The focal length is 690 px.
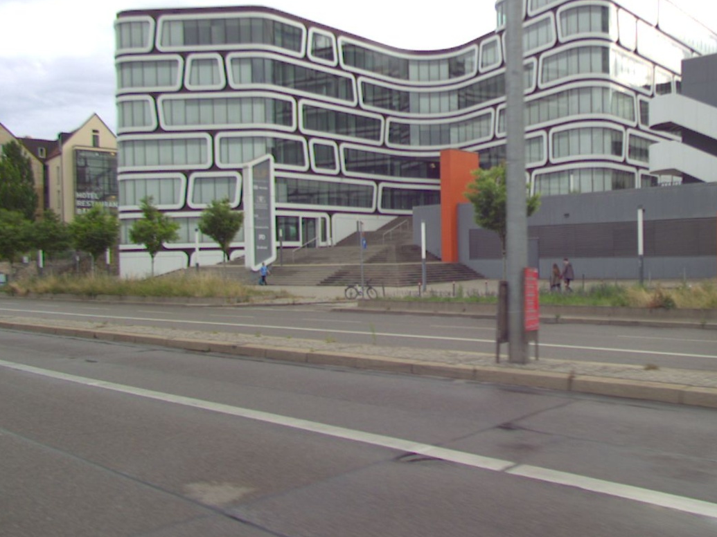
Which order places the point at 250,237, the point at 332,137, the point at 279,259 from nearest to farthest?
1. the point at 250,237
2. the point at 279,259
3. the point at 332,137

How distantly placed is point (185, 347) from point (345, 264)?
37229 mm

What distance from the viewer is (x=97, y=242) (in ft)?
164

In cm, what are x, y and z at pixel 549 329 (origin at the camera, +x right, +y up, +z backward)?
(507, -157, -1792)

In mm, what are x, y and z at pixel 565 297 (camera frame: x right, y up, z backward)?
(6928, -960, -22494)

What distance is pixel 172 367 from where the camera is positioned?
1150 centimetres

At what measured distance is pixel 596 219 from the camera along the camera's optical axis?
141 ft

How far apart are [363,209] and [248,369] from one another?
62473 millimetres

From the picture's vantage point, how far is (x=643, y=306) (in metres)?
19.4

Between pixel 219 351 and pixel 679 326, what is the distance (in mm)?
11941

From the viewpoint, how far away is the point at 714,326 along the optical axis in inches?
681

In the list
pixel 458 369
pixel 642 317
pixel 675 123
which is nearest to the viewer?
pixel 458 369

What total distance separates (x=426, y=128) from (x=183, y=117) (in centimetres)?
2610

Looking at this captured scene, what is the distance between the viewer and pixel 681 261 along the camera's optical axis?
3888 centimetres

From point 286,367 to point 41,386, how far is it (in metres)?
3.28

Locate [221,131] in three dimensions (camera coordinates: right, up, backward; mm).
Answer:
(-12377, 12297, -65454)

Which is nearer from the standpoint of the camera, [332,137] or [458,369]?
[458,369]

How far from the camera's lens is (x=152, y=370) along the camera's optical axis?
438 inches

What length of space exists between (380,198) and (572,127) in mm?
22518

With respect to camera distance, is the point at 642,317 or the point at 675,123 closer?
the point at 642,317

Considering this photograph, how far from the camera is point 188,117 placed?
216ft

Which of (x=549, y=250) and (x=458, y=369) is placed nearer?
(x=458, y=369)

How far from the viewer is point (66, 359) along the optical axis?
42.6ft
